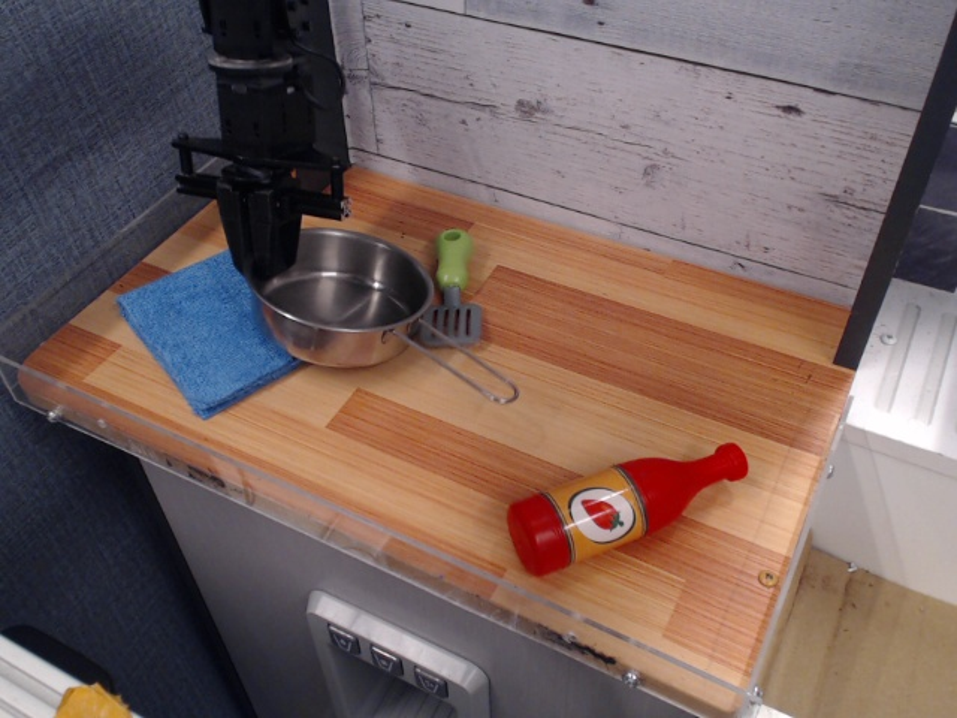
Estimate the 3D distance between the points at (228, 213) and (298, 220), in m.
0.036
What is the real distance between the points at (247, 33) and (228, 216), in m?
0.093
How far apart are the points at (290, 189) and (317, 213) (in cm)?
2.1
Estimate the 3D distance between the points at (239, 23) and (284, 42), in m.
0.024
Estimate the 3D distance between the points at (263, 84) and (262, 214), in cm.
6.4
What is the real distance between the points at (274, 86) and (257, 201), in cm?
5.7
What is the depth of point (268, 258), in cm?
47.6
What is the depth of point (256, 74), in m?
0.434
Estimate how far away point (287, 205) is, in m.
0.469
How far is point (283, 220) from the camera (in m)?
0.469
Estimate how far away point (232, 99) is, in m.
0.449
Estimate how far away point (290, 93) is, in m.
0.462
